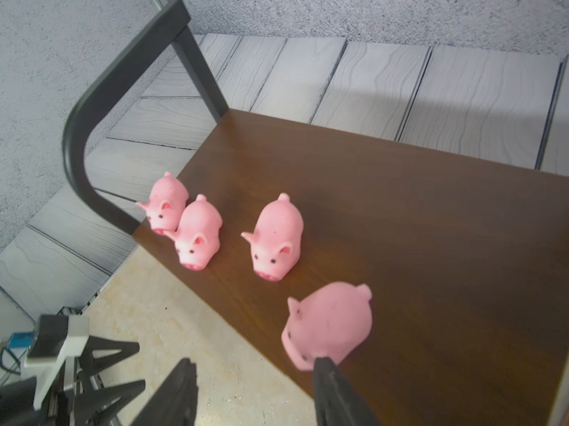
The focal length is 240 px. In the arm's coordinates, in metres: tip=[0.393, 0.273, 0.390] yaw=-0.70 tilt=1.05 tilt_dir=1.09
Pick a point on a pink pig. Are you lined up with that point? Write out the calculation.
Pink pig: at (329, 321)
Spot straight below the gripper: (292, 364)
Error right in the picture ~ 0.021 m
Error up in the picture ~ 0.017 m
Picture right, in the arm's axes = (cos(yaw), sin(yaw)) = (cos(-0.70), sin(-0.70)) = (0.765, -0.644)
Picture up, in the arm's axes = (-sin(yaw), cos(yaw)) = (0.644, 0.765)
Move = error right * picture right + error up * picture up = 0.021 * (0.765, -0.644) + 0.017 * (0.644, 0.765) = (0.027, -0.001) m
Target = tip + move = (0.393, 0.273) + (0.027, -0.001) = (0.420, 0.272) m
Length of the move = sqrt(0.027**2 + (-0.001)**2) = 0.027 m
Lined up (within 0.02 m)? 0.027 >= 0.02, so no
